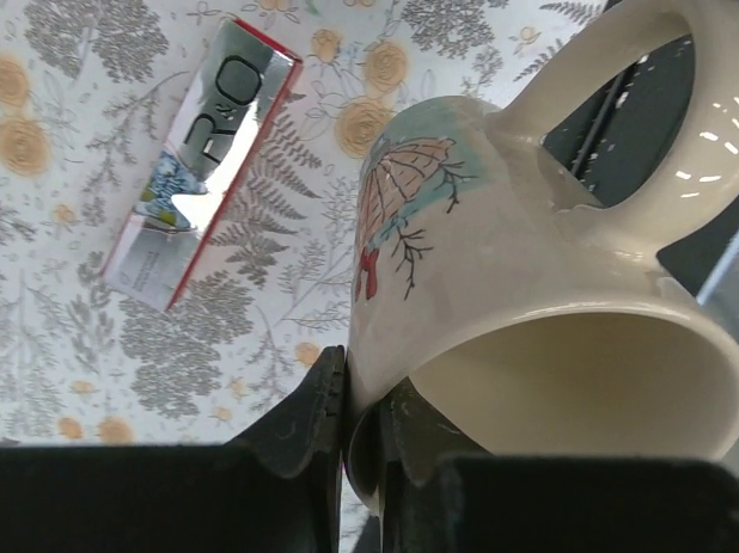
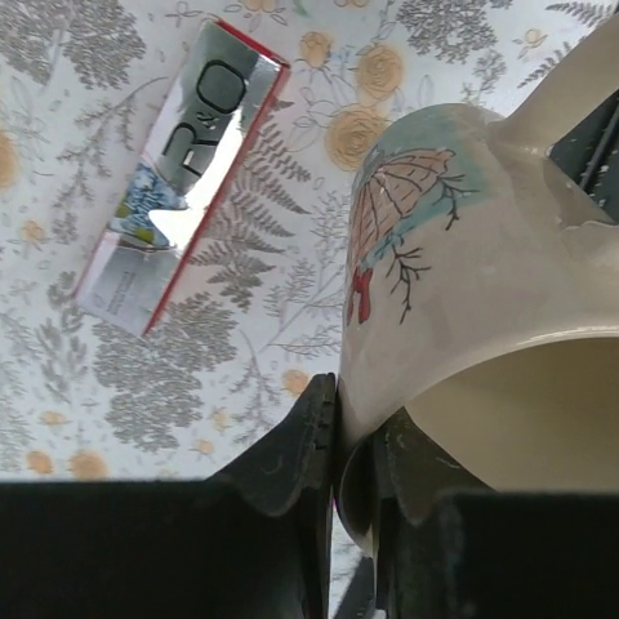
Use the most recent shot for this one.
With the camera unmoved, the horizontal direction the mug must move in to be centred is left.
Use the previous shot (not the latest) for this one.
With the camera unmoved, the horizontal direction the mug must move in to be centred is left.
